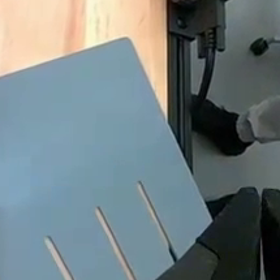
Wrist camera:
I want to know how far the spot at pixel (7, 162) is from the camera. Answer in inches. Approximately 9.2in.
The spot at pixel (275, 133): less than 100in from camera? True or false? True.
In terms of depth, which comes first from the camera: the spot at pixel (259, 55) or the spot at pixel (1, 3)? The spot at pixel (1, 3).
What depth does the camera see the spot at pixel (42, 104) at, in inches? Approximately 9.8in.
Depth of the spot at pixel (70, 209) from the viewer, in inches? Approximately 9.7in.
I want to know how far the spot at pixel (65, 192) is from the camera. Answer in inches. Approximately 9.7in.
